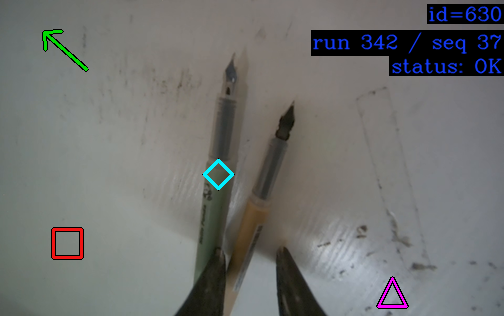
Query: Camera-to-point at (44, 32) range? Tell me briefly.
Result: About 0.091 m.
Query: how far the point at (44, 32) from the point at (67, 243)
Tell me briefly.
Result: My estimate is 0.123 m.
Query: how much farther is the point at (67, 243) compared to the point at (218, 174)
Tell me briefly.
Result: Around 0.038 m, I think.
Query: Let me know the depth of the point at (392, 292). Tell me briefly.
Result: Maybe 0.089 m.
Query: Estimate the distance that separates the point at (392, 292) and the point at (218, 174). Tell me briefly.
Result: The distance is about 0.104 m.
